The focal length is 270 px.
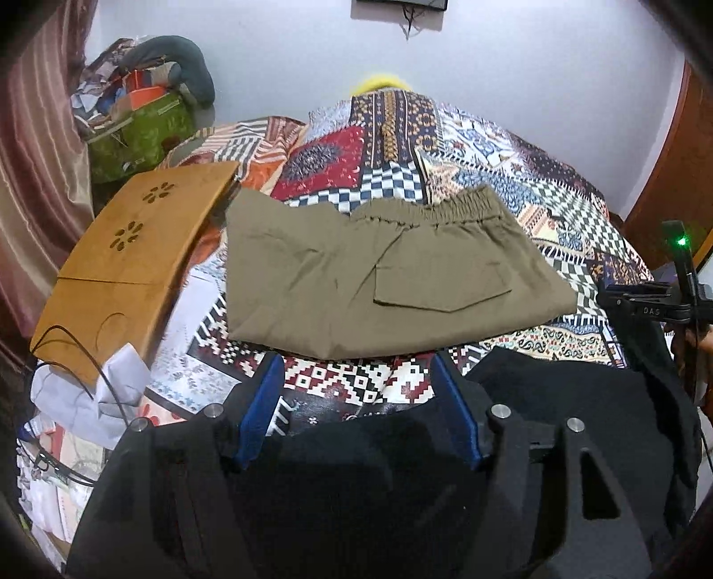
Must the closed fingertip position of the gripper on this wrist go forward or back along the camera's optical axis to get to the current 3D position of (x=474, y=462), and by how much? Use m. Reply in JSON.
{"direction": "back", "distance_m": 0.070}

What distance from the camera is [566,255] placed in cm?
27.9

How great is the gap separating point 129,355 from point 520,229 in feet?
1.52

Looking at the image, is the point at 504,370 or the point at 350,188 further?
the point at 350,188

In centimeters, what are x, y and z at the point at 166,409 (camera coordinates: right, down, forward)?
(-14.2, 9.0, 15.0)

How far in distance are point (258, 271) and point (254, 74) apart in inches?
53.55

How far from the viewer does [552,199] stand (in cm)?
40.0

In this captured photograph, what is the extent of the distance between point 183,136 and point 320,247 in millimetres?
1372

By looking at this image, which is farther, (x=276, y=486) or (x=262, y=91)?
(x=262, y=91)

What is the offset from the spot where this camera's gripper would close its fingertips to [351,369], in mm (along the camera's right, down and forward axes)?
(-5, 30, 80)

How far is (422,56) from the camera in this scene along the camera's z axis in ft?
3.08

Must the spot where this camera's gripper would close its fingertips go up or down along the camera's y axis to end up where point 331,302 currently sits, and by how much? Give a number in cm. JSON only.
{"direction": "up", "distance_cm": 2.3}

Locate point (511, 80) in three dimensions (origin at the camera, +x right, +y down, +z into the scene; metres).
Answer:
(0.807, -1.093, 0.958)

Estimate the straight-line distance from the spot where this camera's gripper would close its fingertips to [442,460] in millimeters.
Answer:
81

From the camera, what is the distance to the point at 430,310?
21.4 cm

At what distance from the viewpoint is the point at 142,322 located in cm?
27.5

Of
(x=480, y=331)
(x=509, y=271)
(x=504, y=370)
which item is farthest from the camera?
(x=509, y=271)

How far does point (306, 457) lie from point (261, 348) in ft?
0.33

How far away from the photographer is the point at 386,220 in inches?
11.52

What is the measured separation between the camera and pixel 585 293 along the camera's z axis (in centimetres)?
24.7

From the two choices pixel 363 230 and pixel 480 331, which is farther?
pixel 363 230

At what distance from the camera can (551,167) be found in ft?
1.53

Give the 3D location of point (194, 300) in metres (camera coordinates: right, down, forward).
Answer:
(-0.143, 0.012, 0.209)

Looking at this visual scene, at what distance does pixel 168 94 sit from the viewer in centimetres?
81.3

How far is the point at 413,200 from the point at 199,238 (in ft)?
1.15

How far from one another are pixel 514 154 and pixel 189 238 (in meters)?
0.66

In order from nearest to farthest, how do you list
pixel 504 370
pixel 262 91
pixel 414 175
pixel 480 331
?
pixel 504 370, pixel 480 331, pixel 414 175, pixel 262 91
